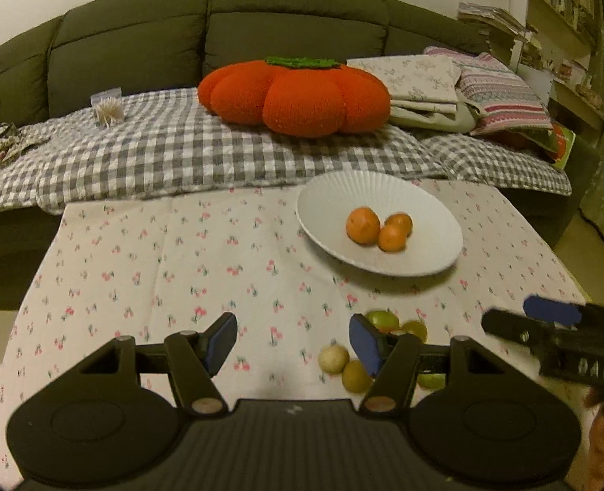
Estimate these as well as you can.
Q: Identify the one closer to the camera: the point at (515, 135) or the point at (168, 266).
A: The point at (168, 266) is nearer the lens.
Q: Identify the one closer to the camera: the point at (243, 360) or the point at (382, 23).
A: The point at (243, 360) is nearer the lens.
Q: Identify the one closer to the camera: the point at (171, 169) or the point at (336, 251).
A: The point at (336, 251) is nearer the lens.
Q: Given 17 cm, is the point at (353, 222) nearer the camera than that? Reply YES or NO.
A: NO
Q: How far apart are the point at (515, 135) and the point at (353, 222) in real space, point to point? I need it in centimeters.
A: That's roughly 69.3 cm.
